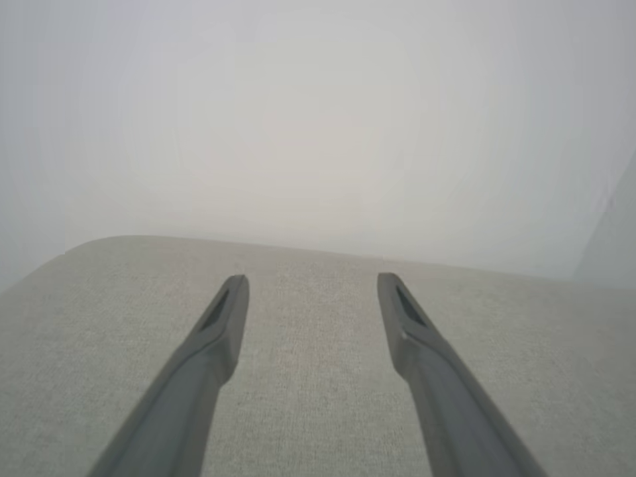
Please tell me the depth of pixel column 446, row 116 as seen from the camera.
60.0 centimetres
Please tell me the depth of pixel column 110, row 91 as seen from the camera.
56.9 centimetres
Please tell me the depth of pixel column 250, row 30 as seen from the camera.
52.7 centimetres
Please tell me the depth of pixel column 582, row 454 as seen from the camera.
24.7 centimetres
Please tell me the depth of pixel column 262, row 450 as seen from the camera.
23.1 centimetres
Please tell me the depth of pixel column 26, row 193 as seen from the camera.
64.6 centimetres
Could you estimate how far pixel column 486, row 95 is from the camera?
58.3 centimetres
